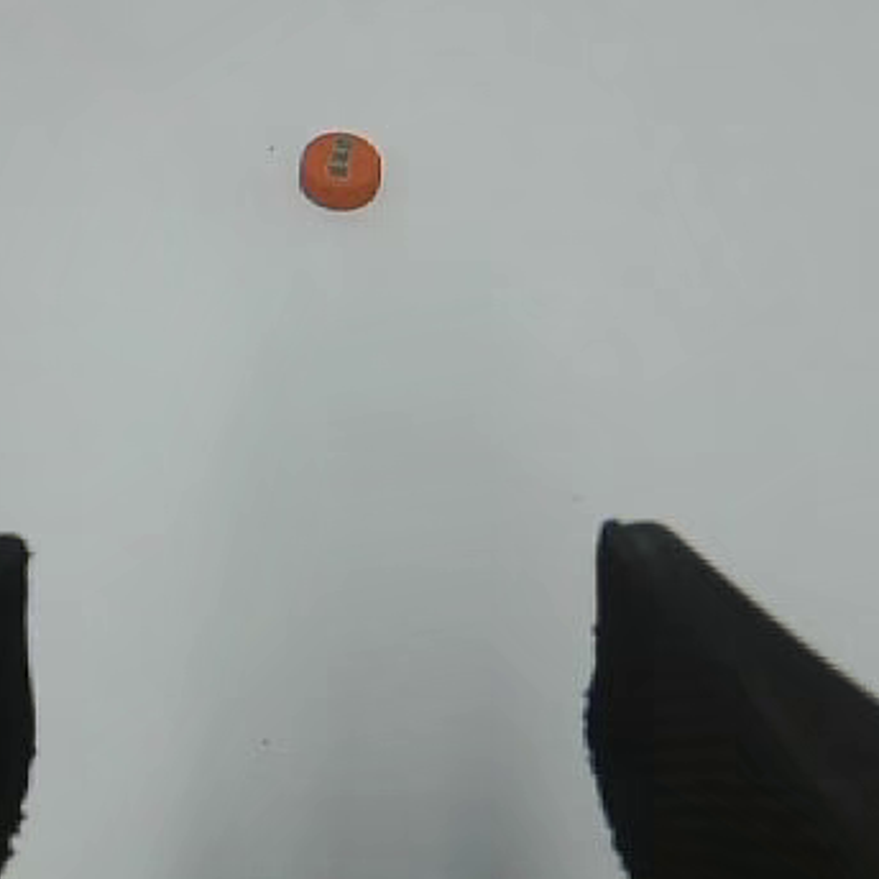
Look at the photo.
- Planning a pinch grasp on the orange cap: how wide is it in mm? Just the number.
= 28
